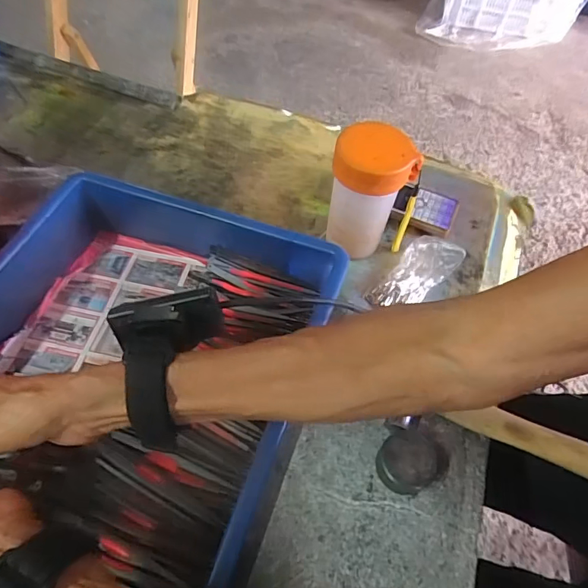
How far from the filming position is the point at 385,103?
1.596 metres

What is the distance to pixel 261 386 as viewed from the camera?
254mm

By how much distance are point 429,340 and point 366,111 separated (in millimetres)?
1505

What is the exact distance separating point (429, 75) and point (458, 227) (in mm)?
1371

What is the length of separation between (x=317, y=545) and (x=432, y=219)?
0.363m

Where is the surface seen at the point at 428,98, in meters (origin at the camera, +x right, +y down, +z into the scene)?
(0.477, -0.694, 1.606)

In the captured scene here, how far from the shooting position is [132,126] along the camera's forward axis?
0.603m

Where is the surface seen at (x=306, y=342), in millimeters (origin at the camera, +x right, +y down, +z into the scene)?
(7, 27, 257)

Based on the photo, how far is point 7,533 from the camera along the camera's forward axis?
0.700ft

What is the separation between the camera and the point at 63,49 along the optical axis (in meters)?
1.027

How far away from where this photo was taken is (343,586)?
278 millimetres

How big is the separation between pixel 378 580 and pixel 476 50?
197.7 centimetres

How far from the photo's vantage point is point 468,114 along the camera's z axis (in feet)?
5.128

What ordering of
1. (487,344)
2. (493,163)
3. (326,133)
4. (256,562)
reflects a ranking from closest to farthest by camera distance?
(487,344) → (256,562) → (326,133) → (493,163)

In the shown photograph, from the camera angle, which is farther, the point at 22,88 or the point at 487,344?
the point at 22,88

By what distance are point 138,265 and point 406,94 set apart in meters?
1.455

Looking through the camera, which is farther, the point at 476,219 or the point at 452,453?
the point at 476,219

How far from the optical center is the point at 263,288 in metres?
0.419

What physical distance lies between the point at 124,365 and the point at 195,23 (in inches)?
34.74

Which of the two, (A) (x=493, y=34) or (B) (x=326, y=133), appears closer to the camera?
(B) (x=326, y=133)

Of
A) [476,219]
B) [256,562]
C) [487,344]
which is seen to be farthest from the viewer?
[476,219]

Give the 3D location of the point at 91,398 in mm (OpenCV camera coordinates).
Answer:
(-109, 56, 244)

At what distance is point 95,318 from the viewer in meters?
0.433
